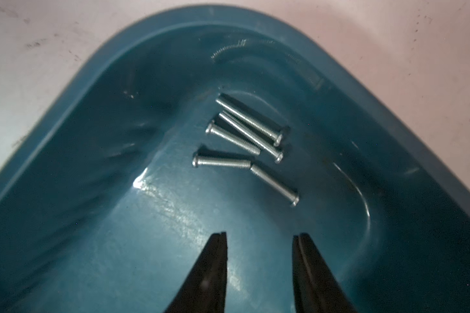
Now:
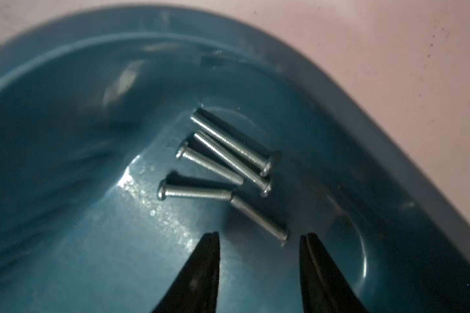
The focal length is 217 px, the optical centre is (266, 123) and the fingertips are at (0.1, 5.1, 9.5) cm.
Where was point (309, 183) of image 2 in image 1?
[315, 152]
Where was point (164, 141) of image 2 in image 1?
[195, 121]
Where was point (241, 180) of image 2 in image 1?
[258, 150]
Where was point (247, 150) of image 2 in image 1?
[262, 125]
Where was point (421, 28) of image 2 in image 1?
[406, 17]
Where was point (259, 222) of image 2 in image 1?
[274, 186]
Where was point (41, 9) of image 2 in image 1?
[100, 22]
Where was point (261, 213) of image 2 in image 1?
[275, 180]
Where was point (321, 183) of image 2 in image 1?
[326, 152]
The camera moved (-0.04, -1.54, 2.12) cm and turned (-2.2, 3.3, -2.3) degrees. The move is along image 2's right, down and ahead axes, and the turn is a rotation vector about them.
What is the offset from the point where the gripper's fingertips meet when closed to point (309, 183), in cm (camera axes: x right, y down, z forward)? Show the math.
In image 1: (315, 152)
Lens distortion: small
With the camera's turn undone = (315, 152) rotated by (2.2, -3.3, 2.3) degrees = (301, 145)
Shift in y = 145 - 183 = -38 px
Pixels from centre = 145 - 123 = 22 px
Depth = (focal length * move down - pixels from centre * move ahead) / shift = (217 * (-1.54) - 22 * 2.12) / (-38) = (-334.18 - 46.64) / (-38) = -380.82 / (-38) = 10.0 cm
Right of the camera ~ 2.0 cm
Down from the camera ~ 2.6 cm
Offset = (right, down, depth) - fingertips = (2.0, 2.6, 10.0) - (0.1, 5.1, 9.5) = (1.9, -2.5, 0.5) cm
Would the fingertips close on that exact spot? no
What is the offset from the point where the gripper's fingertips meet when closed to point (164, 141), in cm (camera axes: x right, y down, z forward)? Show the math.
In image 1: (195, 121)
Lens distortion: small
With the camera's turn undone = (195, 121) rotated by (2.2, -3.3, 2.3) degrees = (181, 109)
Shift in y = 109 - 141 = -32 px
Pixels from centre = 109 - 123 = -14 px
Depth = (focal length * move down - pixels from centre * move ahead) / shift = (217 * (-1.54) - (-14) * 2.12) / (-32) = (-334.18 - (-29.68)) / (-32) = -304.5 / (-32) = 9.5 cm
Right of the camera = (x - centre x) * depth / focal length = (164 - 266) * 9.5 / 217 = -4.5 cm
Down from the camera = (y - centre y) * depth / focal length = (141 - 123) * 9.5 / 217 = 0.8 cm
Offset = (right, down, depth) - fingertips = (-4.5, 0.8, 9.5) - (0.1, 5.1, 9.5) = (-4.6, -4.3, 0.0) cm
Would the fingertips close on that exact spot? no
